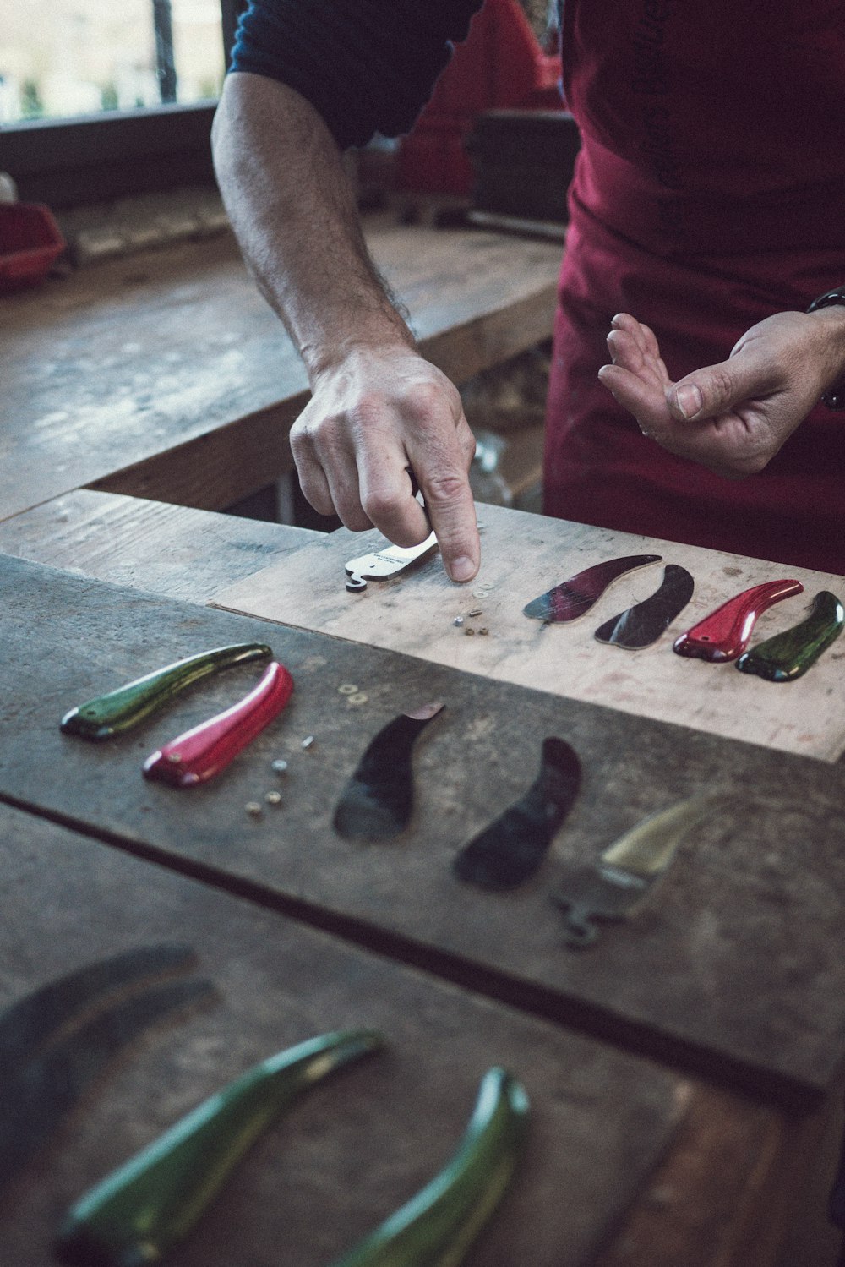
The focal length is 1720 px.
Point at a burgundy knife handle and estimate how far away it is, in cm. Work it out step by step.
Location: (220, 734)
Edges: (160, 781), (293, 679)
Apparent size = √((293 − 160)² + (781 − 679)²) = 168 px
True size ≈ 8.0 cm
Depth = focal length × true size / apparent size = 1720 × 8.0 / 168 = 81.9 cm
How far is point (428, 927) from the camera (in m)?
0.719
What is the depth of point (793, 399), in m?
1.078
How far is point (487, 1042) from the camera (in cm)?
67.4
